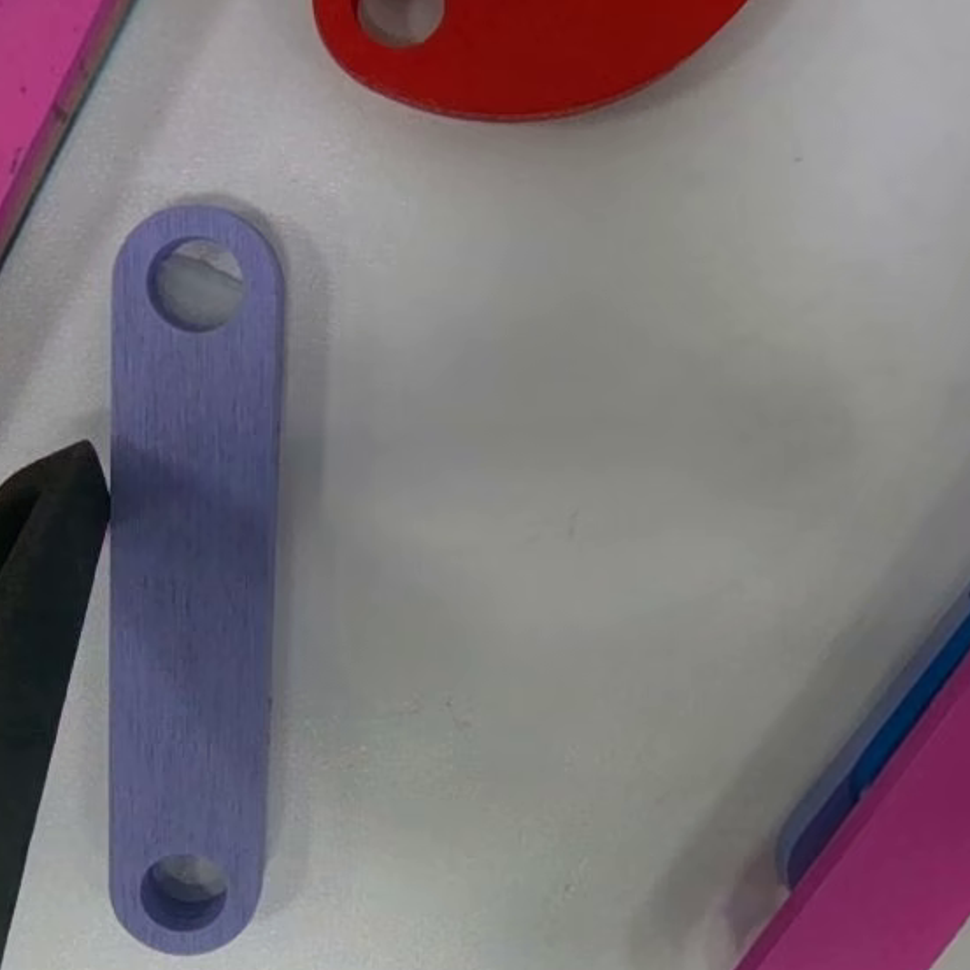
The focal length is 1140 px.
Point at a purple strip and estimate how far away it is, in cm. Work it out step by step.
Location: (195, 576)
Edge pixels: (188, 955), (200, 204)
Size in the image = √((200 − 188)² + (955 − 204)²) = 751 px
Actual size ≈ 8.8 cm
Depth = focal length × actual size ÷ size in the image = 1140 × 8.8 ÷ 751 = 13.4 cm
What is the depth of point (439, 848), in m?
0.144
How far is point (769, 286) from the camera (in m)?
0.135
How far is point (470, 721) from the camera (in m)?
0.141
